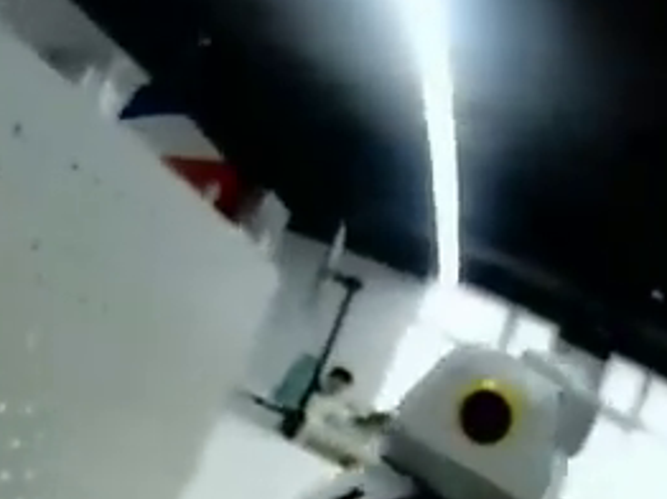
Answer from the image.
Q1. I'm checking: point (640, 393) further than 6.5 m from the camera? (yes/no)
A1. no

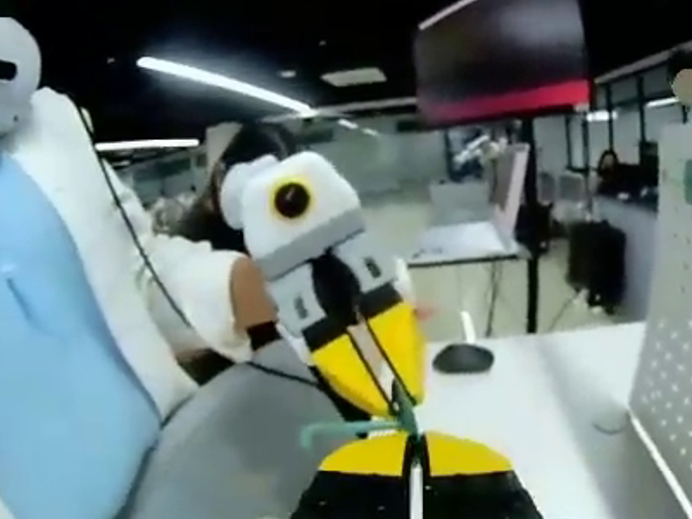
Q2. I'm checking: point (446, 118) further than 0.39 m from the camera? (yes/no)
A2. yes

